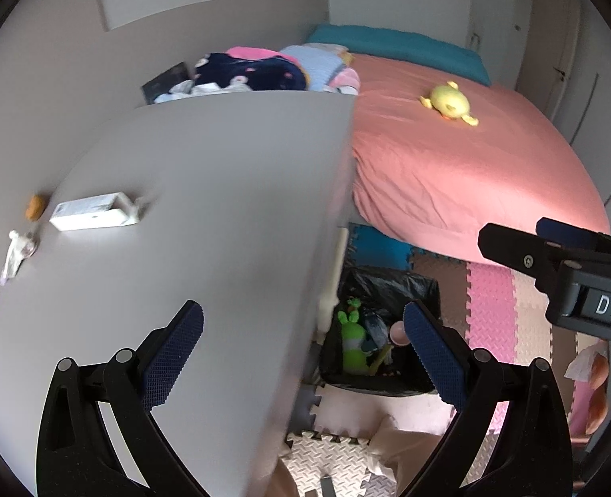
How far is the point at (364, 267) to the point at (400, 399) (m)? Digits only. 0.462
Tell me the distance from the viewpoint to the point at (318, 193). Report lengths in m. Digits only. 0.189
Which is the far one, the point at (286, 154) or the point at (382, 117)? point at (382, 117)
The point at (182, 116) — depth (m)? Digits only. 0.280
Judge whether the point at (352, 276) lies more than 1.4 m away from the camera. no
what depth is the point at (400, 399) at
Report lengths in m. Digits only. 0.645
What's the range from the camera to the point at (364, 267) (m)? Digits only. 0.658
